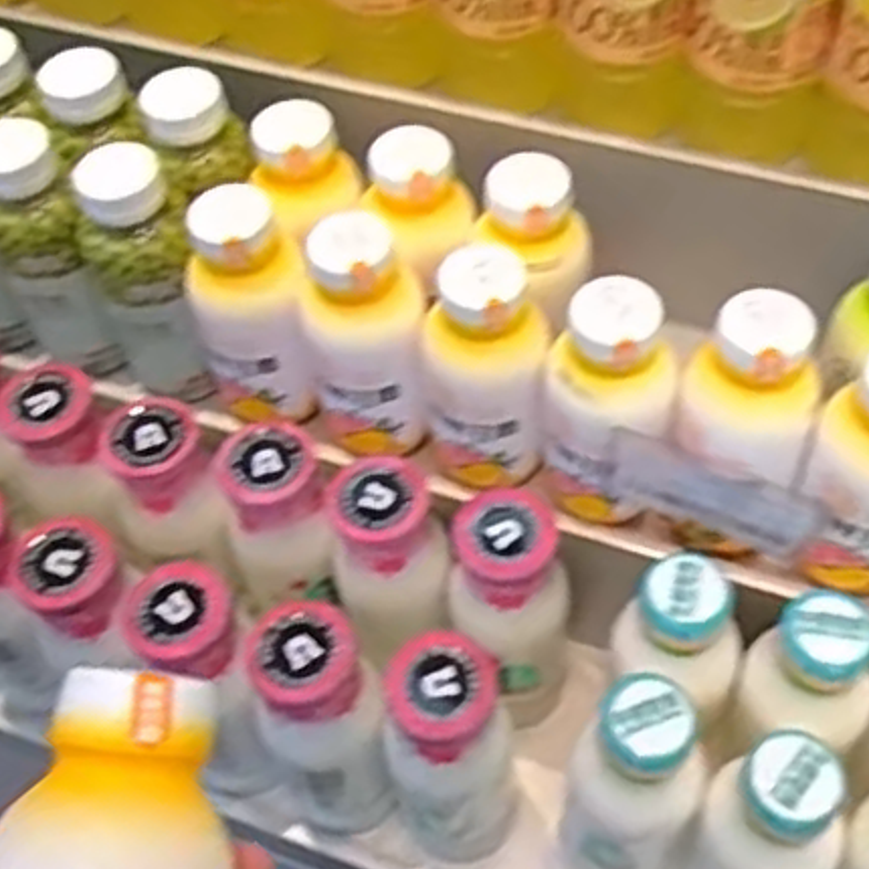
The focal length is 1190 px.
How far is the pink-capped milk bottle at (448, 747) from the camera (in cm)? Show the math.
Edges: (439, 631), (457, 864)
Real size ≈ 11.3 cm
Size in the image = sqrt((457 - 439)^2 + (864 - 631)^2) = 234 px
Depth = focal length * real size / size in the image = 1190 * 11.3 / 234 = 57.5 cm
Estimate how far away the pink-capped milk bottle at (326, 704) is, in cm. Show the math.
Edges: (295, 601), (346, 835)
Real size ≈ 11.8 cm
Size in the image = sqrt((346 - 295)^2 + (835 - 601)^2) = 239 px
Depth = focal length * real size / size in the image = 1190 * 11.8 / 239 = 58.8 cm
